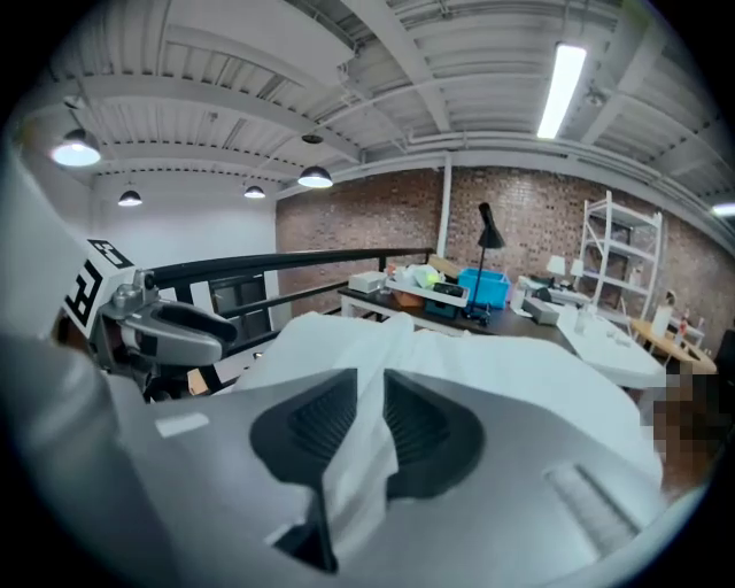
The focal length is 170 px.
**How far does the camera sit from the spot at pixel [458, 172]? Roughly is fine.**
Roughly 228 cm.

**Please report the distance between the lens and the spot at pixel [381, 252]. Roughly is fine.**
Roughly 149 cm from the viewpoint.

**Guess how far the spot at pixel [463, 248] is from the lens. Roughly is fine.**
Somewhere near 249 cm.

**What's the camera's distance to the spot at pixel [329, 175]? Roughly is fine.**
231 cm.

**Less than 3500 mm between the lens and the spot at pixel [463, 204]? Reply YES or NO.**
YES

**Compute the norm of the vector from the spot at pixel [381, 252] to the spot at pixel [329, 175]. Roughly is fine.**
About 175 cm.

